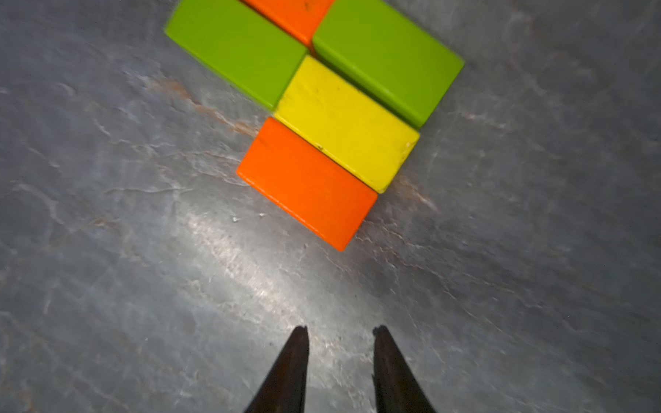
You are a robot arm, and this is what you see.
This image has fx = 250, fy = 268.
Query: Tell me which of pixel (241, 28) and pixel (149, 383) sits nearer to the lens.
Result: Pixel (241, 28)
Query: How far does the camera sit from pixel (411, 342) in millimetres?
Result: 139 mm
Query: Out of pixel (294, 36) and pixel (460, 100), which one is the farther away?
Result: Pixel (460, 100)
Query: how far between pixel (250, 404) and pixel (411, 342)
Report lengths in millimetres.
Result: 105 mm
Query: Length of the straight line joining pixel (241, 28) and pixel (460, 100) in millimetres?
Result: 113 mm
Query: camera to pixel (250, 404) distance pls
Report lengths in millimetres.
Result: 62 mm
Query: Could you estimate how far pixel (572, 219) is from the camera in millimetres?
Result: 129 mm
